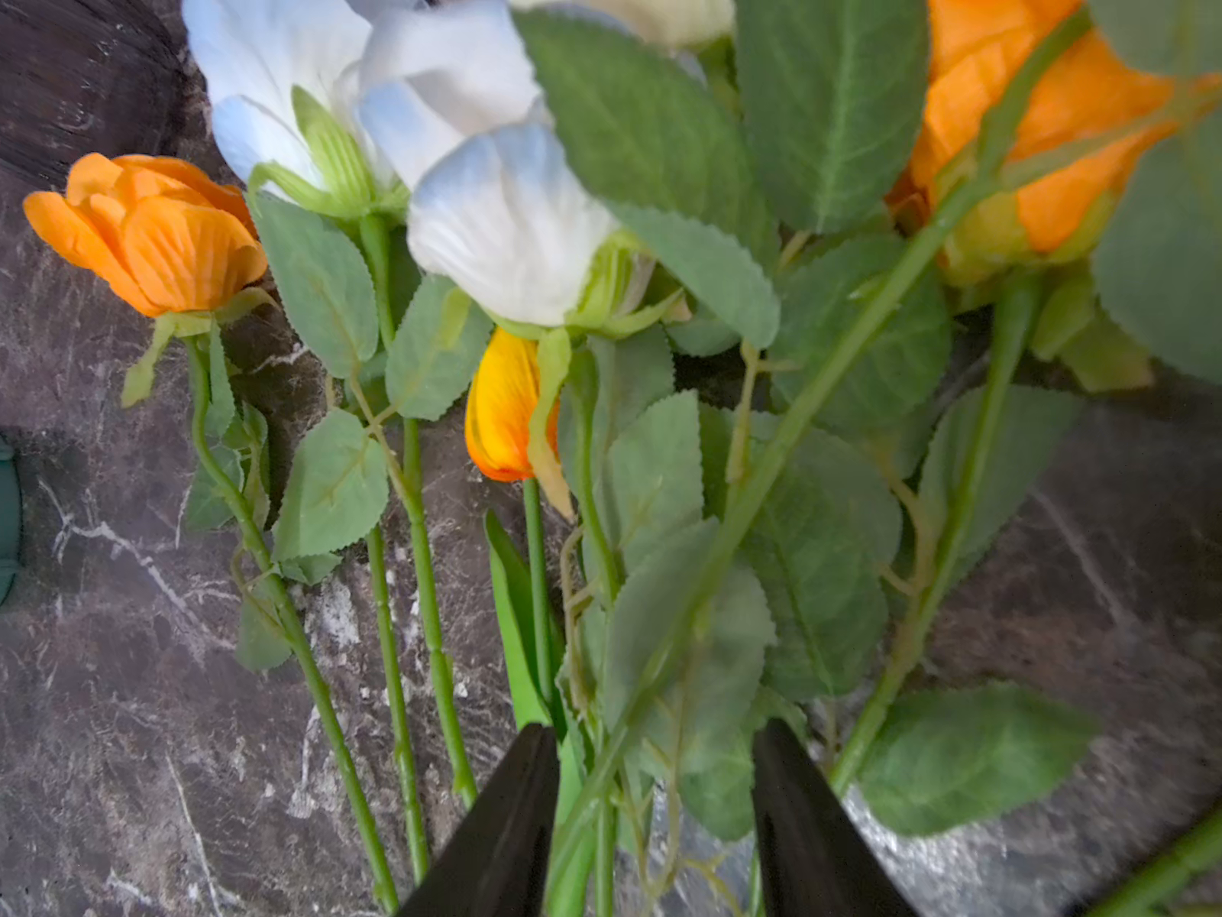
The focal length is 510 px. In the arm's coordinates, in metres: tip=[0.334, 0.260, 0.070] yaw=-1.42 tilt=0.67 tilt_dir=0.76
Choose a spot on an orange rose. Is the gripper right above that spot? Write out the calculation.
Orange rose: at (144, 224)
Going straight down, the gripper lands at: (685, 712)
Offset right in the image ≈ -0.219 m
Offset up in the image ≈ 0.142 m
Image right, in the arm's axes = (cos(yaw), sin(yaw)) = (cos(-1.42), sin(-1.42)) = (0.150, -0.989)
Image up, in the arm's axes = (-sin(yaw), cos(yaw)) = (0.989, 0.150)
Move = offset right · image right + offset up · image up = -0.219 · (0.150, -0.989) + 0.142 · (0.989, 0.150) = (0.108, 0.238) m
New position = tip + move = (0.334, 0.260) + (0.108, 0.238) = (0.442, 0.498) m
Distance to move = √(0.108² + 0.238²) = 0.261 m
Lined up (within 0.02 m)? 0.261 ≥ 0.02, so no
